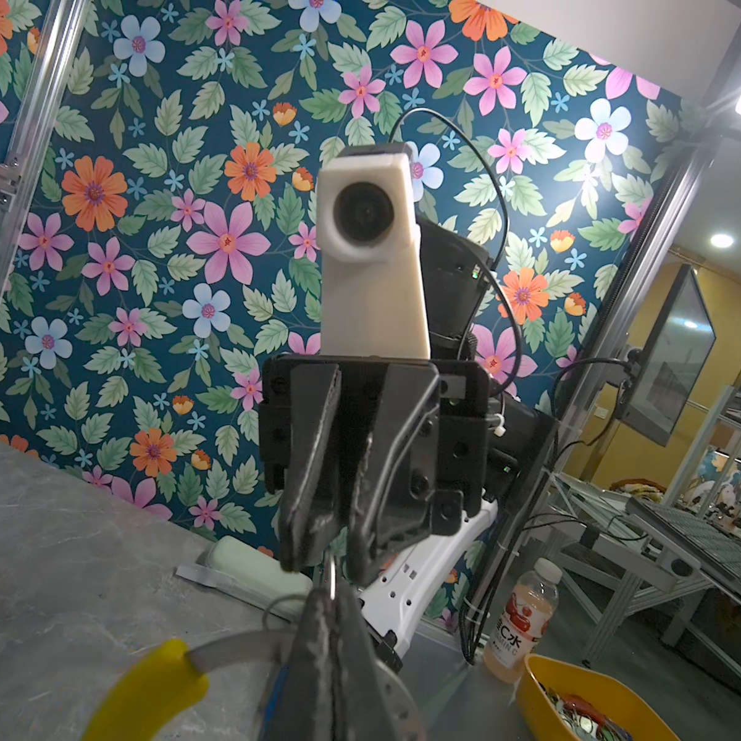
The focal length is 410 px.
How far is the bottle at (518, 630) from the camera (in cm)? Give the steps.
Actual span: about 20.1 cm
Opposite edges: (496, 677), (552, 563)
Span in pixels = sqrt((552 - 496)^2 + (677 - 563)^2) = 127 px
Distance = focal length * actual span / span in pixels = 410 * 20.1 / 127 = 64.9 cm
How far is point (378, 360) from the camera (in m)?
0.18
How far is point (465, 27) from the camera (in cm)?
64.6
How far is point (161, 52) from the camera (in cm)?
68.5
